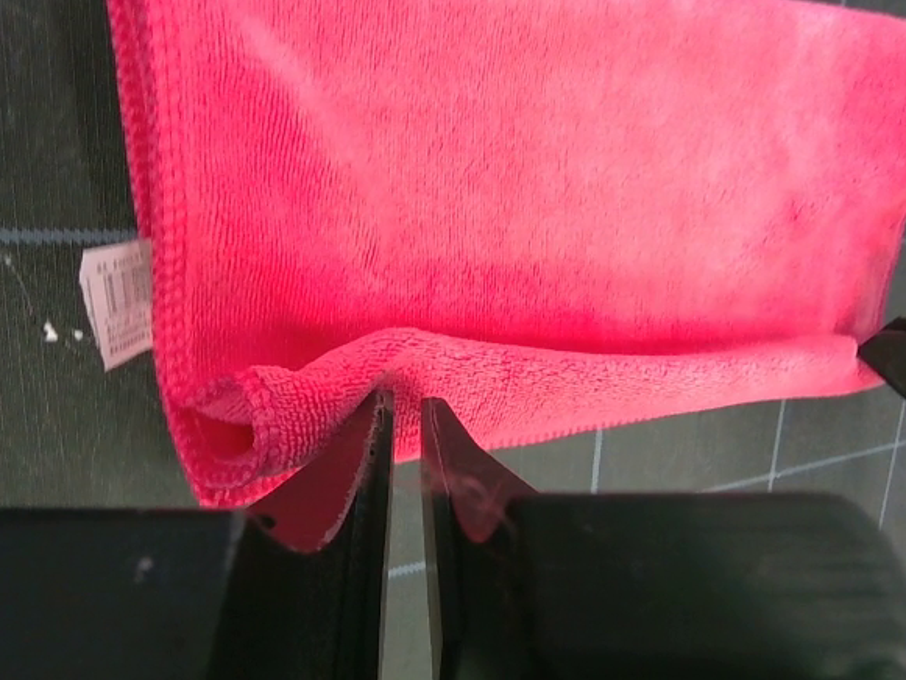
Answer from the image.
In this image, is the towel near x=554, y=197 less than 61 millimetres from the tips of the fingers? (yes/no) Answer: No
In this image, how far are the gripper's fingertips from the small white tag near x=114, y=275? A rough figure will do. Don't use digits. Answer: Seventy-one millimetres
